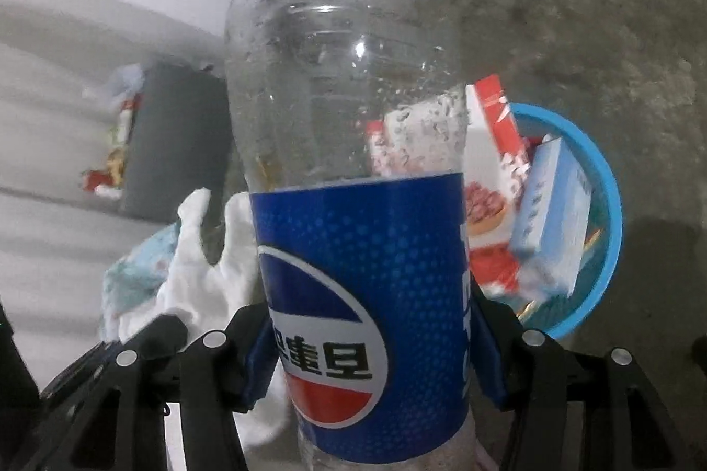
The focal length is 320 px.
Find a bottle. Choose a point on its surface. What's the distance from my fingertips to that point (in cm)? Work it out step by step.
Where the fingertips would meet: pixel (373, 286), depth: about 12.9 cm
Bottle: pixel (362, 450), depth: about 6.5 cm
Forward = object depth - fingertip depth = 6.5 - 12.9 = -6.4 cm
Right of the fingertips: about -0.3 cm
Down from the fingertips: about 3.0 cm
Distance = sqrt(forward^2 + right^2 + down^2) = sqrt((-6.4)^2 + (-0.3)^2 + 3.0^2) = 7.1 cm
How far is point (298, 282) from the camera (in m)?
0.066
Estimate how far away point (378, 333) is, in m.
0.064
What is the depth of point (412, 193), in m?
0.065
